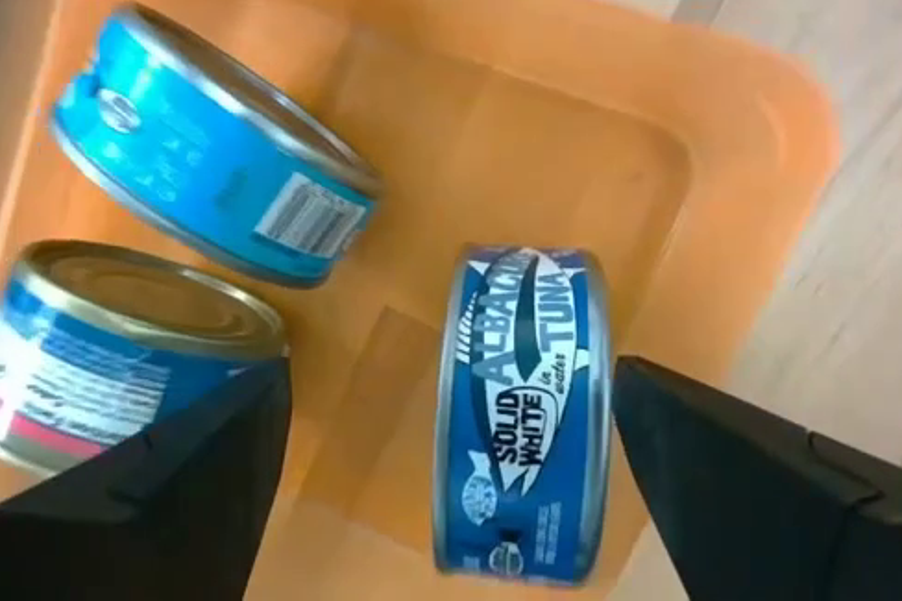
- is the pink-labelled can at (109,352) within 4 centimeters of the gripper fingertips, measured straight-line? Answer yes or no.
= no
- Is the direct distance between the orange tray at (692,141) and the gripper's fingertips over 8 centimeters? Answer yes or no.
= yes
